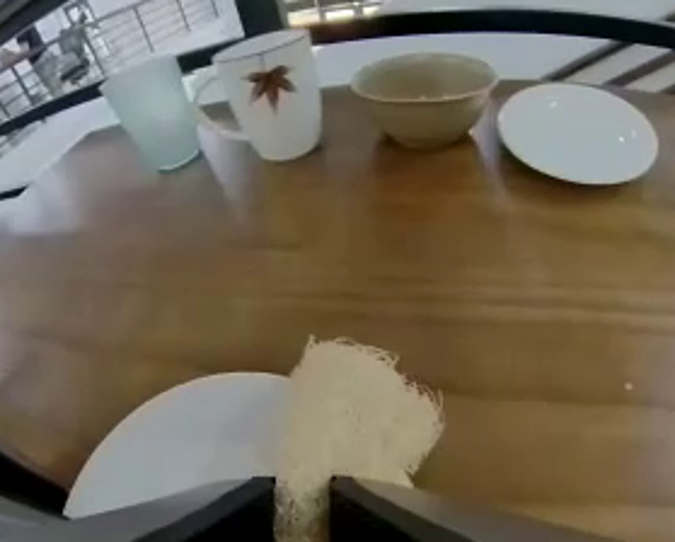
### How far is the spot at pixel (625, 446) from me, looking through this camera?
0.117 m.

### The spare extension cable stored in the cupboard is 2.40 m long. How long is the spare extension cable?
2.40 m

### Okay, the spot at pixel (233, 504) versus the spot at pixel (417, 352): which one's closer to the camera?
The spot at pixel (233, 504).

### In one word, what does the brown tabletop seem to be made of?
Wood

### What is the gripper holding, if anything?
The gripper is holding a pale yellow, fibrous sponge-like object.

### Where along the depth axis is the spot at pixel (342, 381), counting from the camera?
0.122 m.

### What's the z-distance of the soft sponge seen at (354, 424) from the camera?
0.114 m.

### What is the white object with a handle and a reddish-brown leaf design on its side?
A mug

